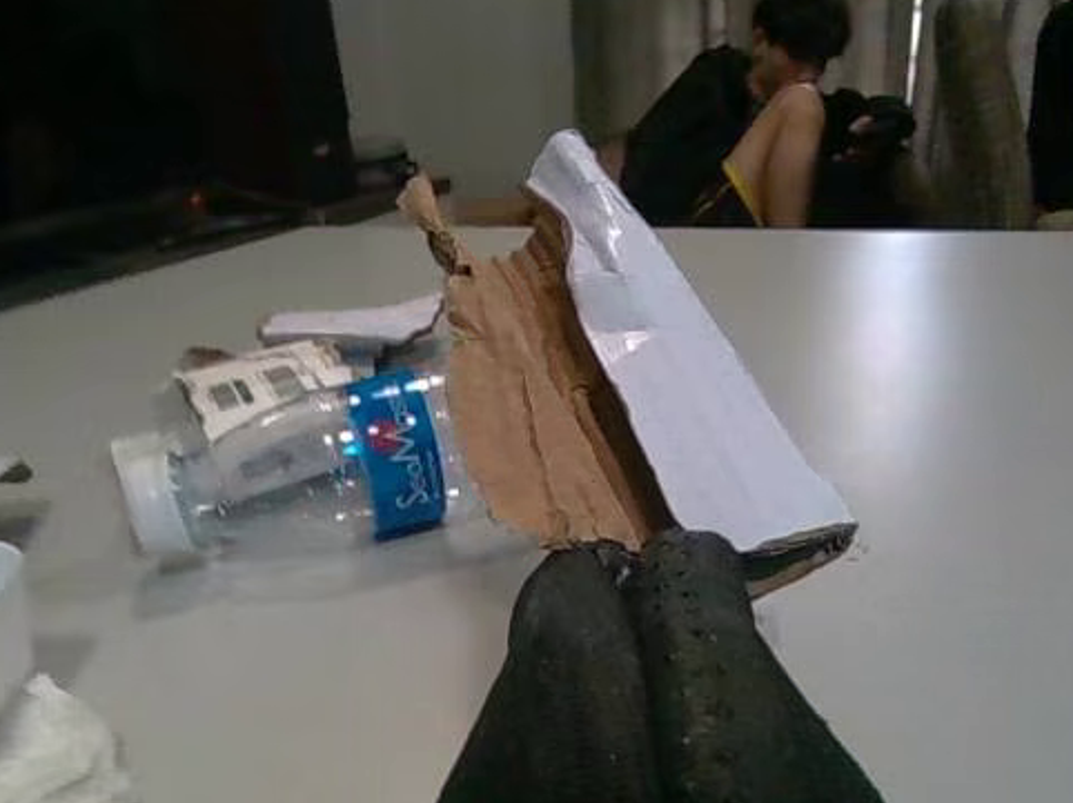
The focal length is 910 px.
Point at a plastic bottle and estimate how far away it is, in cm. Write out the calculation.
Location: (339, 468)
Edge pixels: (285, 404), (306, 550)
Span in pixels = √((306 − 285)² + (550 − 404)²) = 148 px
Physical span ≈ 4.7 cm
Distance from the camera = focal length × physical span / span in pixels = 910 × 4.7 / 148 = 28.9 cm
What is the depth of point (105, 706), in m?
0.220
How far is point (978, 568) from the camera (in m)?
0.247
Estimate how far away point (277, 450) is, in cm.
27.6
